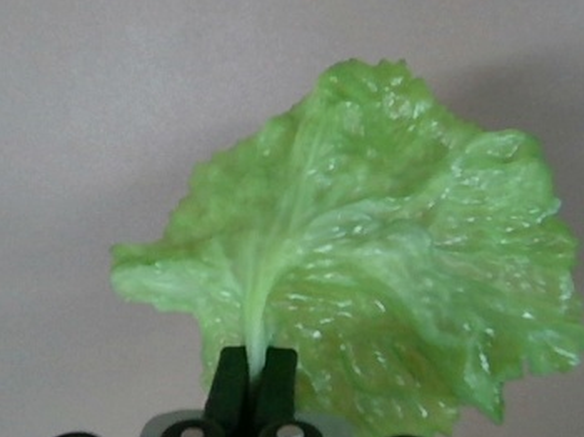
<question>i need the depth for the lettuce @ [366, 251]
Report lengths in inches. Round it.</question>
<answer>~6 in.</answer>
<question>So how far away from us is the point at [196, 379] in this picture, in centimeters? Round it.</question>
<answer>~38 cm.</answer>
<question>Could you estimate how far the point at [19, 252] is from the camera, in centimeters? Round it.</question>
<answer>~38 cm.</answer>
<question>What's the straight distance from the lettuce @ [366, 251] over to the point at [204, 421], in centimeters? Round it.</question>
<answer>~6 cm.</answer>
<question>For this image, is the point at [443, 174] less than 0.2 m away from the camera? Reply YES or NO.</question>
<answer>YES.</answer>
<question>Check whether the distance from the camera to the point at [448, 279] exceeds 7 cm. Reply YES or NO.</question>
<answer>YES.</answer>
